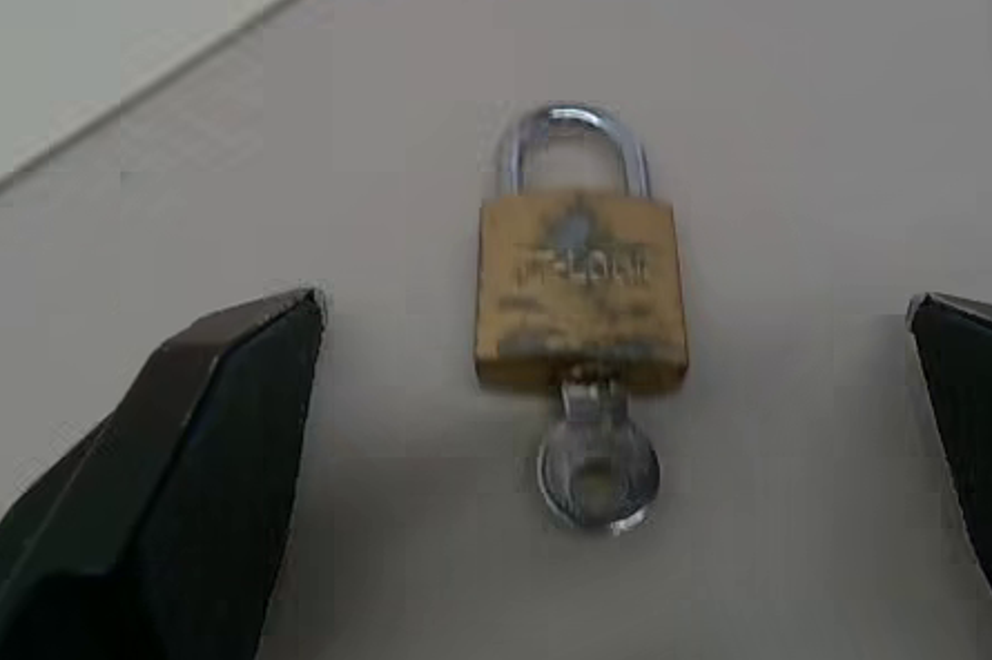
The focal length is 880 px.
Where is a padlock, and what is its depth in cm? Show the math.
Position in the image: (580, 284)
Edge pixels: (481, 245), (677, 252)
Apparent size = sqrt((677 - 481)^2 + (252 - 245)^2) = 196 px
Physical size: about 2.2 cm
Depth = focal length * physical size / apparent size = 880 * 2.2 / 196 = 9.9 cm
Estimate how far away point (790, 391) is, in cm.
10.0
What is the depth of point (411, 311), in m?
0.104
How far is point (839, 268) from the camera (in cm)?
11.1
